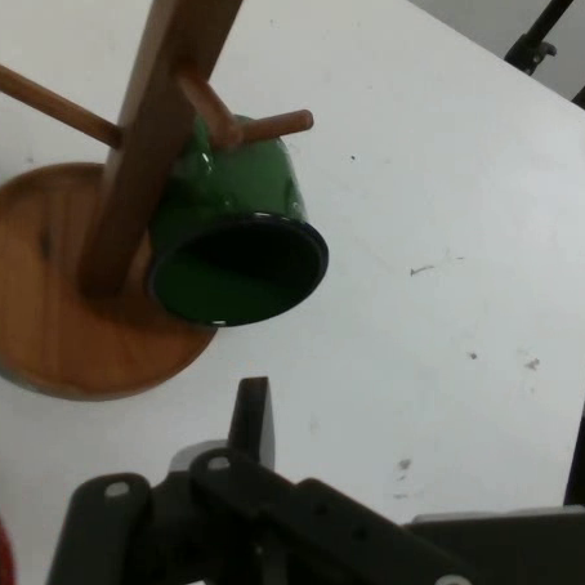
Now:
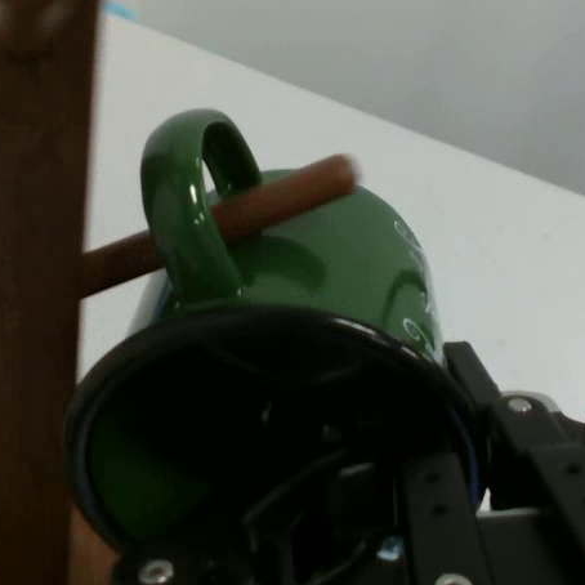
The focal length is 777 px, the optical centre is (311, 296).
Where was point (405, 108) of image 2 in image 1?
out of view
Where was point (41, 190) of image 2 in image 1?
[169, 120]
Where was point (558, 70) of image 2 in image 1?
out of view
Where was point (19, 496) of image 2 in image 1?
[115, 240]
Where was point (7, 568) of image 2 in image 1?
[96, 273]
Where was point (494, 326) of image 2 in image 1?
[390, 153]
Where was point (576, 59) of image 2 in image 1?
out of view
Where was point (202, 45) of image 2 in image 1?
out of view
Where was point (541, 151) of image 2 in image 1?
out of view
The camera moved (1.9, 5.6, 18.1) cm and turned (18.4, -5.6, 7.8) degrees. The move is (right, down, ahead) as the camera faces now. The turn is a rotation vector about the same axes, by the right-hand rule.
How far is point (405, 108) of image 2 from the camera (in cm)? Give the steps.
Same point in image 1: out of view, so can't triangulate
Depth: about 94.1 cm
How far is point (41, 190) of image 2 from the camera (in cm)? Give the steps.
Same point in image 1: (169, 120)
Lens distortion: small
Without the rotation = (169, 120) rotated by (-18.4, 5.6, -7.8) degrees = (243, 388)
Disparity in x = 243 - 41 = 202 px
Pixels from centre = 243 - 311 = -68 px
Depth = (focal length * move right - pixels from centre * move ahead) / disparity = (777 * 1.9 - (-68) * 18.1) / 202 = (1476.3 - (-1230.8)) / 202 = 2707.1 / 202 = 13.4 cm
